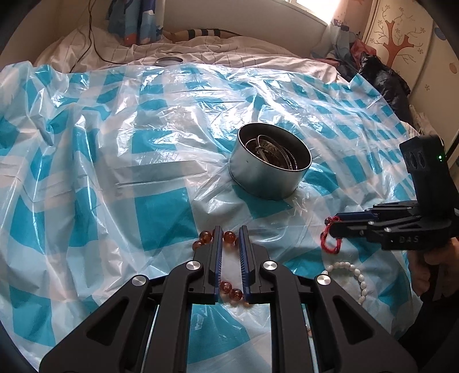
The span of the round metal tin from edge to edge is 8.5 cm.
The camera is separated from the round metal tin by 19.2 cm.
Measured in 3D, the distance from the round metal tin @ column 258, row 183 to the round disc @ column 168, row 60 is 57.3 cm.
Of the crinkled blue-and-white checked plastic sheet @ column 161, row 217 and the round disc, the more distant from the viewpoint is the round disc.
